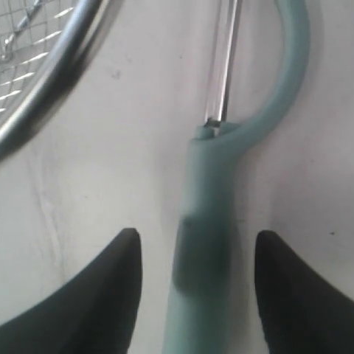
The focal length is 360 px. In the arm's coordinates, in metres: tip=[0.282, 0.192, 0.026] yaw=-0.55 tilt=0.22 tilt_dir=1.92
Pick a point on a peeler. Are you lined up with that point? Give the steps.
Peeler: at (204, 214)
Spot straight below the gripper: (201, 263)
Error right in the image ≈ 0.000 m
Error up in the image ≈ 0.015 m
Image right, in the arm's axes = (cos(yaw), sin(yaw)) = (cos(-0.55), sin(-0.55)) = (0.853, -0.523)
Image up, in the arm's axes = (-sin(yaw), cos(yaw)) = (0.523, 0.853)
Move = error right × image right + error up × image up = 0.000 × (0.853, -0.523) + 0.015 × (0.523, 0.853) = (0.008, 0.013) m
Goal = tip + move = (0.282, 0.192) + (0.008, 0.013) = (0.290, 0.205) m
Length of the move = √(0.008² + 0.013²) = 0.015 m
Lined up (within 0.02 m)? 0.015 < 0.02, so yes
